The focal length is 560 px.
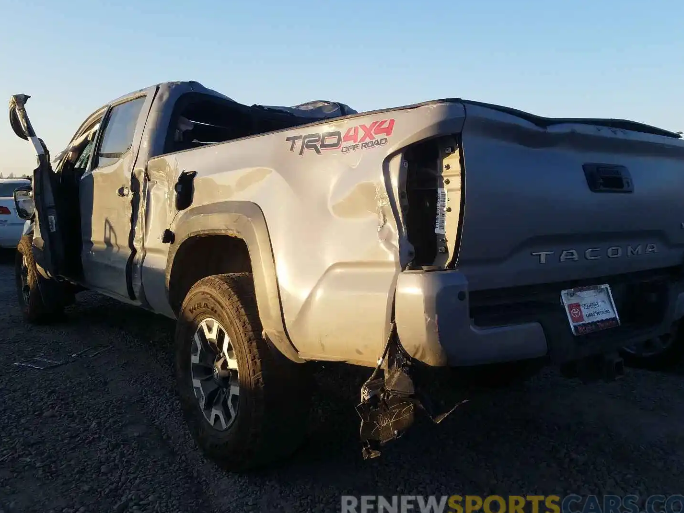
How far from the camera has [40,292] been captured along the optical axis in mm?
5443

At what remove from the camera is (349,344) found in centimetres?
212

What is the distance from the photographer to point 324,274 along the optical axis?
221 cm

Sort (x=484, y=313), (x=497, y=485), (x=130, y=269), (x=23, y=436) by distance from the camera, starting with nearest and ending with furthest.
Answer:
(x=484, y=313), (x=497, y=485), (x=23, y=436), (x=130, y=269)

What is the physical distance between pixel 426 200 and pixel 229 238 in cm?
138

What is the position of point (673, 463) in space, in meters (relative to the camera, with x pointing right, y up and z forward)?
(1.68, -1.05, 2.80)

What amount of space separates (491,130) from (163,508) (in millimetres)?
2059

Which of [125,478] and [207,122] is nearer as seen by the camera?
[125,478]

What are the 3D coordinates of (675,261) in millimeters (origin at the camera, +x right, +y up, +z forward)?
(1828, -27, 3025)

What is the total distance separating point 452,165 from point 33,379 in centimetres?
354

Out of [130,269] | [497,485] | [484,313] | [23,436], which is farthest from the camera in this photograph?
[130,269]

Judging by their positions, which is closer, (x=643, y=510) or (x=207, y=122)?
(x=643, y=510)

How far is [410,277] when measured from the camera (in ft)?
6.21

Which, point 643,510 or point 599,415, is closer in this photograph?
point 643,510

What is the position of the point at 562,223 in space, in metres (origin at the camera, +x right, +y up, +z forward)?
(0.91, 0.14, 2.27)

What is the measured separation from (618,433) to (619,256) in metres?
1.17

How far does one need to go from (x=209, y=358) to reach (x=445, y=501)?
1.35 m

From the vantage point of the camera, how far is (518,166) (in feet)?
6.96

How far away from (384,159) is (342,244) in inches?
14.6

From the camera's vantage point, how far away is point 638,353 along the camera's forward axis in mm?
4136

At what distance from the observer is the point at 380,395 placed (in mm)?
2006

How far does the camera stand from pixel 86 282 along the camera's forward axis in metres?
4.74

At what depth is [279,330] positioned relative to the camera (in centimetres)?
238
